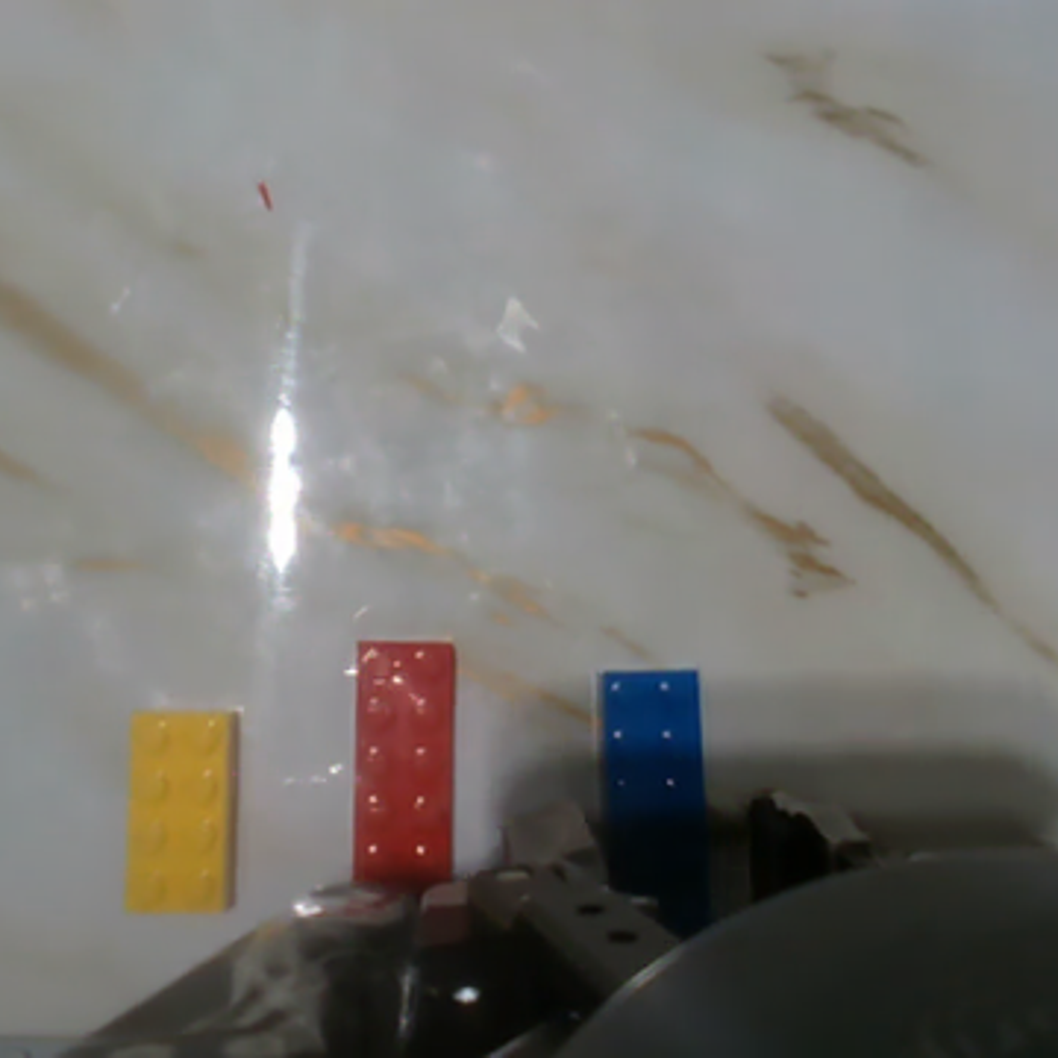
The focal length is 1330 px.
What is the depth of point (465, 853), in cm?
22.3
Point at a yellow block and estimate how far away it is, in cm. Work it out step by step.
Position in the image: (180, 739)
Endpoints: (180, 712), (180, 912)
Apparent size = 912 - 712 = 200 px
True size ~ 3.2 cm
Depth = focal length * true size / apparent size = 1330 * 3.2 / 200 = 21.3 cm
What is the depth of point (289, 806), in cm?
22.4
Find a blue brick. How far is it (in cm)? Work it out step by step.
Position in the image: (650, 700)
Endpoints: (603, 806), (703, 800)
Apparent size = sqrt((703 - 603)**2 + (806 - 800)**2) = 100 px
True size ~ 1.7 cm
Depth = focal length * true size / apparent size = 1330 * 1.7 / 100 = 22.6 cm
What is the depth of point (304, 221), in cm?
23.2
